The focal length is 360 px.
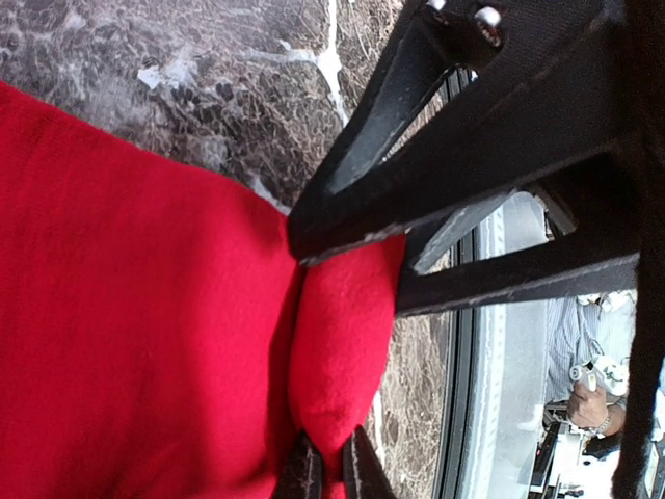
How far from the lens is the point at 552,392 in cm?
75.6

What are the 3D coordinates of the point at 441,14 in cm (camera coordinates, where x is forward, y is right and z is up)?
(6.4, 2.6, 5.3)

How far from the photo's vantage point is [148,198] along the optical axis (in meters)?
0.07

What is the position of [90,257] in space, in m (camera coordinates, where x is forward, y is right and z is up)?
(0.057, -0.044, -0.001)

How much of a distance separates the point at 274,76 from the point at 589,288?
109mm

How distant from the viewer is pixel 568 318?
74.2cm

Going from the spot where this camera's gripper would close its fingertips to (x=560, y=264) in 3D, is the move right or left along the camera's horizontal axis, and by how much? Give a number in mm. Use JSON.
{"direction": "right", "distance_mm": 48}

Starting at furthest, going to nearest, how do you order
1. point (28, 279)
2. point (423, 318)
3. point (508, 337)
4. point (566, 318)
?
point (566, 318) → point (508, 337) → point (423, 318) → point (28, 279)

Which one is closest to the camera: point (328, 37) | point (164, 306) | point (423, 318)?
point (164, 306)

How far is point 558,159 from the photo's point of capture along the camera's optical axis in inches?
1.53

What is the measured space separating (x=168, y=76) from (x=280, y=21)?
54mm

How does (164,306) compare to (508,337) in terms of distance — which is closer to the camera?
(164,306)

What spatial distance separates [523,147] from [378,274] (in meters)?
0.06

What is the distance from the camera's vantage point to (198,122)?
0.08m

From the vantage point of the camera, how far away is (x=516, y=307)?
0.33 metres

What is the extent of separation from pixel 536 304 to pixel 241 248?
48.7 cm

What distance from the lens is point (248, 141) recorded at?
0.10 meters

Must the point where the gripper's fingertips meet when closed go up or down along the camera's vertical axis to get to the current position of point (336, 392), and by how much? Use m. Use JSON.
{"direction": "up", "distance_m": 0.018}

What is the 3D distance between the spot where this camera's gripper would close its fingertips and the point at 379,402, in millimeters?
49

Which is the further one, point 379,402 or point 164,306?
point 379,402

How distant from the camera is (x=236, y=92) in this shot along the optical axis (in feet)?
0.30

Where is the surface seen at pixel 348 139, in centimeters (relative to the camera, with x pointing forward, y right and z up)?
(7.8, 0.6, 2.5)

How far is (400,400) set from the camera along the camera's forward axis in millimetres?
146

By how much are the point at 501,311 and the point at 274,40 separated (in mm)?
262

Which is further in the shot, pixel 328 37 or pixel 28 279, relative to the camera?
pixel 328 37

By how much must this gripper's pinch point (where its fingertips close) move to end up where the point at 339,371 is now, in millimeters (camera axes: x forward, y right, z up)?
(-9, 1, 23)

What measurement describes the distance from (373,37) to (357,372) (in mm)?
157
